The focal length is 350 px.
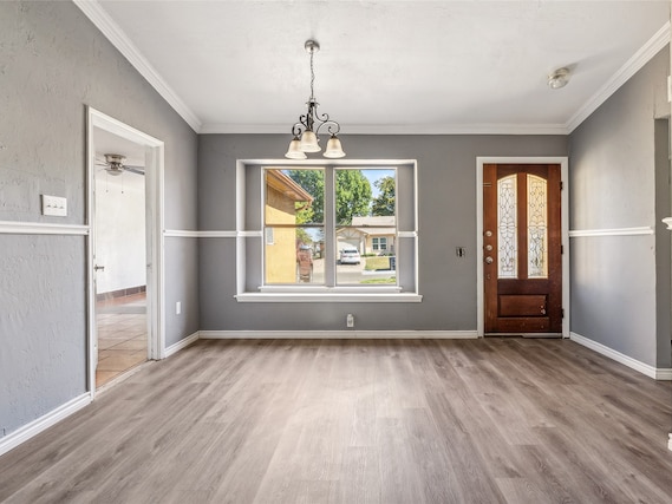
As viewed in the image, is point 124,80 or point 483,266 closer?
point 124,80

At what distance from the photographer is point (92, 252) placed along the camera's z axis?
8.29 ft

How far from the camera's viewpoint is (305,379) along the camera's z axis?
2871 mm

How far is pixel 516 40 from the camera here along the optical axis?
2.68 metres

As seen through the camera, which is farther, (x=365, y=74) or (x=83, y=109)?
(x=365, y=74)

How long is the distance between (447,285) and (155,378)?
307cm

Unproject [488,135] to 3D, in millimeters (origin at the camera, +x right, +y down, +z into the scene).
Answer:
(1760, -1350, 4071)

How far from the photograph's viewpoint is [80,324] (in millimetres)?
2410

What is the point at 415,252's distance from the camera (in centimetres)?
418

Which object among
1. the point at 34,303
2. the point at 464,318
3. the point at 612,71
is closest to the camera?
the point at 34,303

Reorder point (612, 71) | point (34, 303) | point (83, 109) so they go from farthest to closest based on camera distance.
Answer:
point (612, 71) > point (83, 109) > point (34, 303)

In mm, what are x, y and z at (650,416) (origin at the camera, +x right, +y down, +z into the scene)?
(1970, 1029, 2202)

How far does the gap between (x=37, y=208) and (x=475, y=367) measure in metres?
3.40

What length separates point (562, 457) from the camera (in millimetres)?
1789

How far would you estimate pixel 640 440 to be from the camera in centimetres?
192

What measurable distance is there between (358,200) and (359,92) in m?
1.34

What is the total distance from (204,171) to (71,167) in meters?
1.86

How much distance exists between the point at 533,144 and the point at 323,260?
2.80 m

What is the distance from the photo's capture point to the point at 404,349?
365 cm

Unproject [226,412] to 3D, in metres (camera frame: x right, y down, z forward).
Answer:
(-0.71, 1.05, 2.31)

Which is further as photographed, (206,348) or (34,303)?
(206,348)

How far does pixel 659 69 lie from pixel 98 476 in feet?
14.8

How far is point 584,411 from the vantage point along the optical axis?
89.6 inches
